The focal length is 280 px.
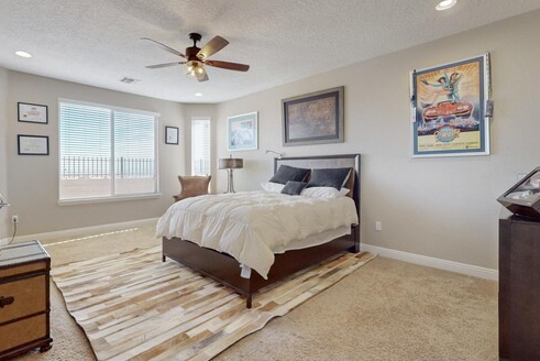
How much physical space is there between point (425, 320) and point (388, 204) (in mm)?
1684

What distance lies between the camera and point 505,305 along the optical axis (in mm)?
1483

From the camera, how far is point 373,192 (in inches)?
146

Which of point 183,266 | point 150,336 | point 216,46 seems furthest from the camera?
point 183,266

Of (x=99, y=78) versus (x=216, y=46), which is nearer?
(x=216, y=46)

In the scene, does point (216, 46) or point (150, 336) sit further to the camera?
point (216, 46)

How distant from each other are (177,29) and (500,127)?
3.43 m

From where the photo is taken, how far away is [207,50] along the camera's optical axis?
271 cm

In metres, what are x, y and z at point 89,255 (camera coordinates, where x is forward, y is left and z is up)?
(3.67, 2.31, -0.96)

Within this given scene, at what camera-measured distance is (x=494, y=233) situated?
110 inches

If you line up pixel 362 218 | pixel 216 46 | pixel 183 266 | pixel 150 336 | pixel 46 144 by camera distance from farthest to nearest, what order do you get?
pixel 46 144, pixel 362 218, pixel 183 266, pixel 216 46, pixel 150 336

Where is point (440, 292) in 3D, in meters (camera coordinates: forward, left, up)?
(2.58, -1.57, -1.02)

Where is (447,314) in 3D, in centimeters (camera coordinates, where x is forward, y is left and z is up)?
(220, -139, -104)

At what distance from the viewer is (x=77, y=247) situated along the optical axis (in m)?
4.07

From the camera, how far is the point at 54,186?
464 centimetres

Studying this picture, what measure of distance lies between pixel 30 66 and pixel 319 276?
4.88m

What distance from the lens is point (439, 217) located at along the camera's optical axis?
3167mm

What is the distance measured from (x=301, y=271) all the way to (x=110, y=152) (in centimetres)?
429

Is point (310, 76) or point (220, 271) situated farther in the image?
point (310, 76)

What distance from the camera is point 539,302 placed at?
140cm

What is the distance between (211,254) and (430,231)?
97.7 inches

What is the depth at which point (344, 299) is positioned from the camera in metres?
2.46

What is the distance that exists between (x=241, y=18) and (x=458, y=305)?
10.5 feet
